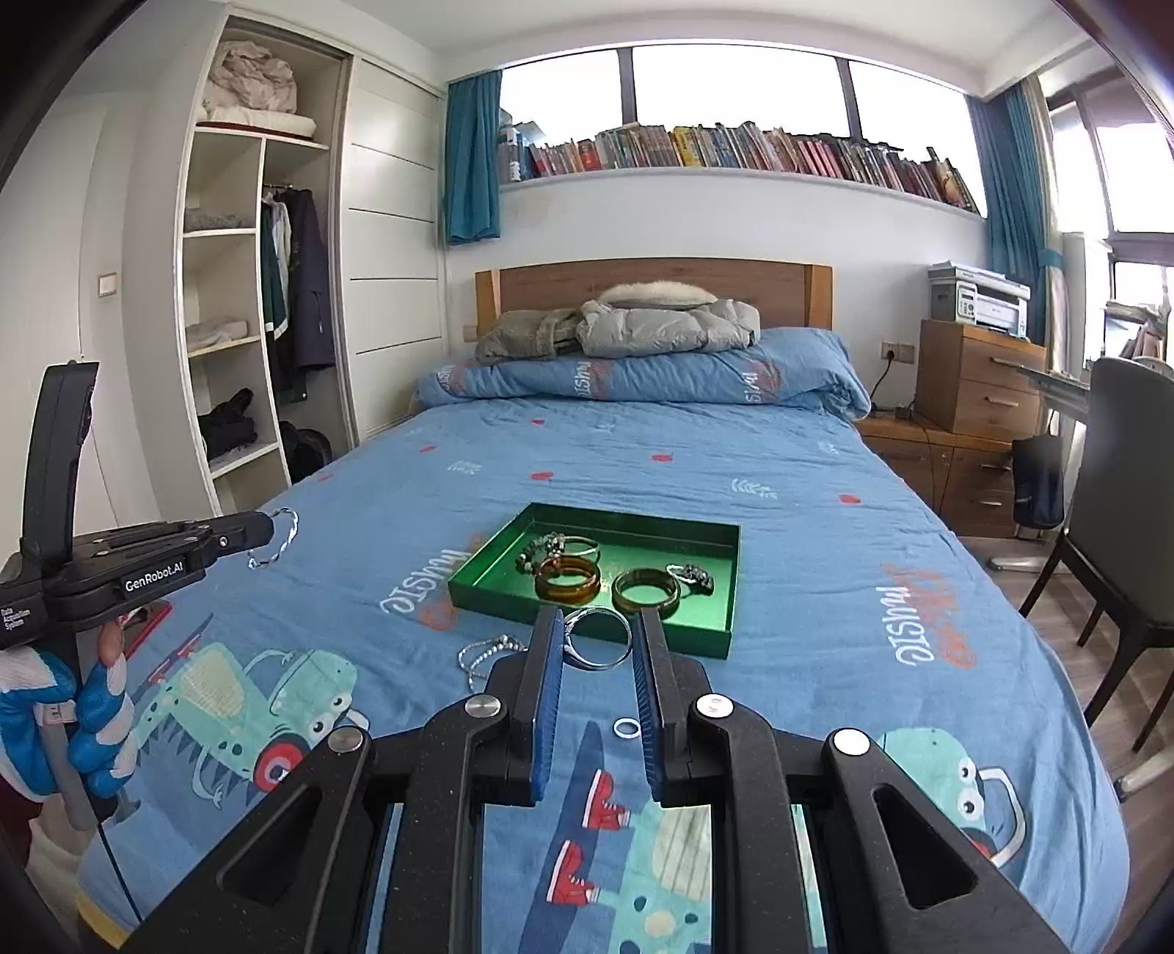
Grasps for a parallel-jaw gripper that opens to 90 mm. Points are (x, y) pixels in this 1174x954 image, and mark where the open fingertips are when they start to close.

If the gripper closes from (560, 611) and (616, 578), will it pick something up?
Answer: No

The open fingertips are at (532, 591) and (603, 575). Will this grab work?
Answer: Yes

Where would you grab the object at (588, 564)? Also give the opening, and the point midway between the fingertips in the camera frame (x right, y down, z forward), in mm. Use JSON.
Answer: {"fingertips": [[529, 586], [605, 576]], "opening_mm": 90, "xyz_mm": [-36, 94, 524]}

